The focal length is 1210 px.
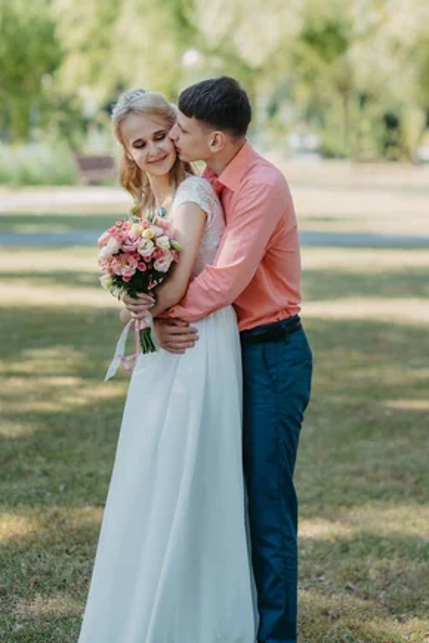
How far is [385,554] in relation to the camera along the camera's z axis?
5.32 metres

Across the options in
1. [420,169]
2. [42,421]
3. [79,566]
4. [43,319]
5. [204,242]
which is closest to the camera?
[204,242]

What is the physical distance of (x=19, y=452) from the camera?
669 cm

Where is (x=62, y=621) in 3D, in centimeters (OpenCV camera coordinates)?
(-55, 108, 441)

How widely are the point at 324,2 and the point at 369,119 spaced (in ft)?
93.7

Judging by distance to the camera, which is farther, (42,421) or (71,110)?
(71,110)

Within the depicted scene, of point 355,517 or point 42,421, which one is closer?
point 355,517

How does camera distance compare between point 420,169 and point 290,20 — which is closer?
point 290,20

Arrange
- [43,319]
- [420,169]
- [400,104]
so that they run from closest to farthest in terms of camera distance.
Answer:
[43,319], [420,169], [400,104]

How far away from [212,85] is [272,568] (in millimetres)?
1499

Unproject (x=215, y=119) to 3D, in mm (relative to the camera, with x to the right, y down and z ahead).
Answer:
(2, -594, 3556)

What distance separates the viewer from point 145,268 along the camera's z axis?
3473mm

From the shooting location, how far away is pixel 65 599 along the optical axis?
4614 millimetres

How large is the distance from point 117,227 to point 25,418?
4159mm

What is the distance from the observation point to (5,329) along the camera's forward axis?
1060 cm

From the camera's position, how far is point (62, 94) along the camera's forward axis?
175 feet

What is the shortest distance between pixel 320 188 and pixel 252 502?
32502 mm

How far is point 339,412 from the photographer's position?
8.00 metres

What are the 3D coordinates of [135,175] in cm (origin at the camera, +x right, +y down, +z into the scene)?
(-25, -46, 385)

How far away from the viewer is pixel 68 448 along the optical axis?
6820mm

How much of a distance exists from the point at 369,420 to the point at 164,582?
14.3 ft

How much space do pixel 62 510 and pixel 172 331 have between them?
7.58 ft

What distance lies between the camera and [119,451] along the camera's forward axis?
377cm
